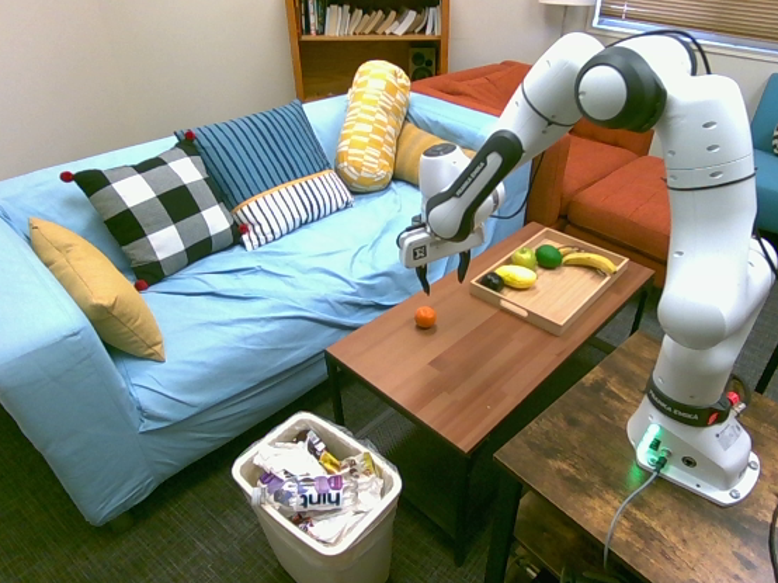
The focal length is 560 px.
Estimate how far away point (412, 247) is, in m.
1.17
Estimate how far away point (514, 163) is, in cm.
90.3
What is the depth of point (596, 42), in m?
0.79
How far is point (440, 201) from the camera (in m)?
1.00
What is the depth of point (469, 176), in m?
0.94
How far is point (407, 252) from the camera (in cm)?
117.1
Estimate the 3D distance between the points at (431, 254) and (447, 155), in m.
0.23
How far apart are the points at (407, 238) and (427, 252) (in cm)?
5.9
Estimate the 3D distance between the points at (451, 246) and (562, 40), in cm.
51.6
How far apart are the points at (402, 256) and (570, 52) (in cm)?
54.8
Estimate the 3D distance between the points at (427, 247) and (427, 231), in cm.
4.0
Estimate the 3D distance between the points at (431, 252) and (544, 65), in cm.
48.5
